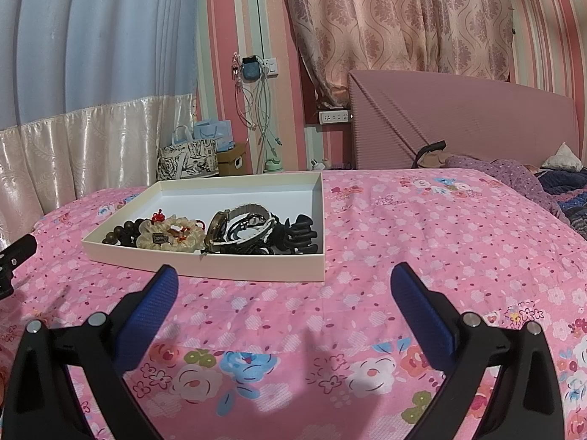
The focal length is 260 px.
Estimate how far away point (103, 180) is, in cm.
67.4
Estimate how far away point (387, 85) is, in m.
1.101
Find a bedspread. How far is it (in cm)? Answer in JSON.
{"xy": [248, 369], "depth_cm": 15.3}
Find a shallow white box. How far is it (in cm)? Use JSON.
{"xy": [287, 194], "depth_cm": 45.1}
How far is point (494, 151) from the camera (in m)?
1.073
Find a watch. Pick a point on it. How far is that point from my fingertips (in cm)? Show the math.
Where the fingertips would meet: at (285, 260), depth ≈ 12.9 cm
Watch: at (222, 238), depth ≈ 28.2 cm
Forward = object depth - fingertip depth = 28.2 - 12.9 = 15.3 cm
Right of the fingertips ≈ -6.8 cm
Down from the fingertips ≈ 1.9 cm
Distance = √(forward² + right² + down²) = √(15.3² + (-6.8)² + 1.9²) = 16.9 cm
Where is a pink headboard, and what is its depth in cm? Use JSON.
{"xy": [403, 112], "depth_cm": 110.5}
